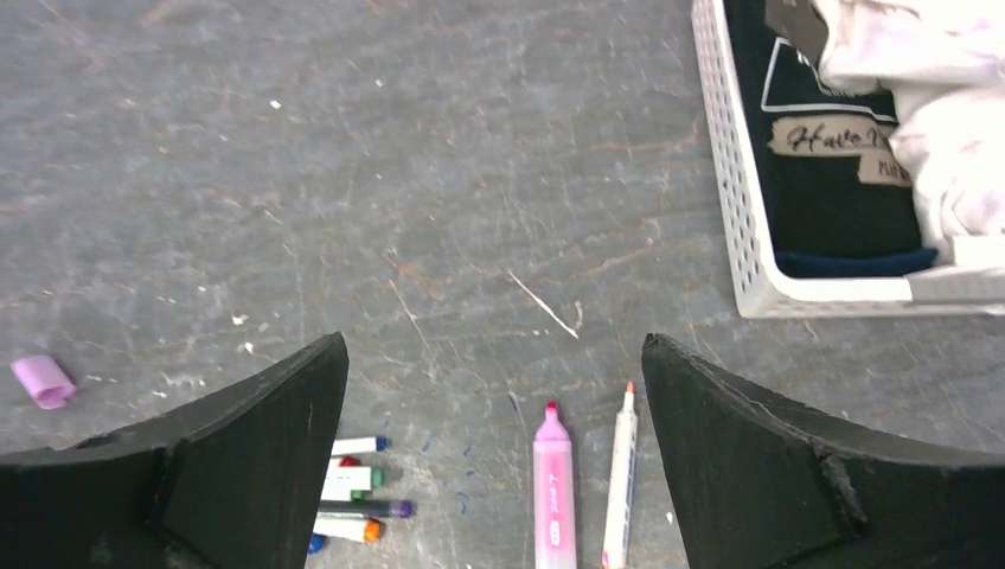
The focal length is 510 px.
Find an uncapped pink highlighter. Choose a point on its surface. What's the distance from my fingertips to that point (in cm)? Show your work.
Where the fingertips would meet: at (494, 344), depth ≈ 15.0 cm
Uncapped pink highlighter: at (552, 486), depth ≈ 30.2 cm
Forward = object depth - fingertip depth = 30.2 - 15.0 = 15.2 cm
Right of the fingertips ≈ 3.3 cm
Down from the fingertips ≈ 10.1 cm
Distance = sqrt(forward^2 + right^2 + down^2) = sqrt(15.2^2 + 3.3^2 + 10.1^2) = 18.5 cm
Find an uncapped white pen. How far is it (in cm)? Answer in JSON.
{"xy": [620, 474], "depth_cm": 30.5}
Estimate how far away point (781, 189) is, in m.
0.28
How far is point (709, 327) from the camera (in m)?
0.34
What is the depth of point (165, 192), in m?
0.44
